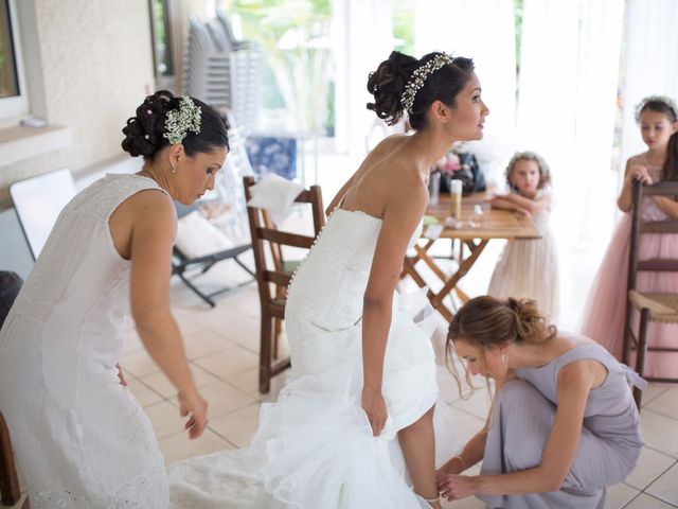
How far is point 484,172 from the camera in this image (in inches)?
178

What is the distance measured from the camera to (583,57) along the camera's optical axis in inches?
225

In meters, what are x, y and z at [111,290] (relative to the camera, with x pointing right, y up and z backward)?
(-0.54, -0.08, -1.75)

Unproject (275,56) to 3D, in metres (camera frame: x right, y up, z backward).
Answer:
(-0.72, 2.27, -8.48)

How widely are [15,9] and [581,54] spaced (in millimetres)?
4039

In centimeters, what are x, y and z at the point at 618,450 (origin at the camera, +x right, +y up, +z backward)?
(91, -64, -240)

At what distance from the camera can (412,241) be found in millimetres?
2141

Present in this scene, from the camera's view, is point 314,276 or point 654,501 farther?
point 654,501

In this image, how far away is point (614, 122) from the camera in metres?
5.76

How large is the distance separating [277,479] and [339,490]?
189mm

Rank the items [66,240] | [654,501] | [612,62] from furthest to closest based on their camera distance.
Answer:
[612,62] > [654,501] > [66,240]

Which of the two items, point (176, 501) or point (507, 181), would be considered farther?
point (507, 181)

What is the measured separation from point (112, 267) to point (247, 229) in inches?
192

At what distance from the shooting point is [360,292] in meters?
2.21

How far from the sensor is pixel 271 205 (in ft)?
10.9

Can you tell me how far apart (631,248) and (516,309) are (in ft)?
4.23

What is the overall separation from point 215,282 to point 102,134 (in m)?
1.29

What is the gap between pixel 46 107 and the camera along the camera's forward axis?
4.43 meters

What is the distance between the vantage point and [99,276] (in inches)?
66.9

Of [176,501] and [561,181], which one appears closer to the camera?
[176,501]

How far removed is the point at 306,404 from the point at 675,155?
2.38 metres

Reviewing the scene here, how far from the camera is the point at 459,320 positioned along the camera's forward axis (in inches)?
91.4

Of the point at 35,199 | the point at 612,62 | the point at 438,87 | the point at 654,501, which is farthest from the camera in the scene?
the point at 612,62
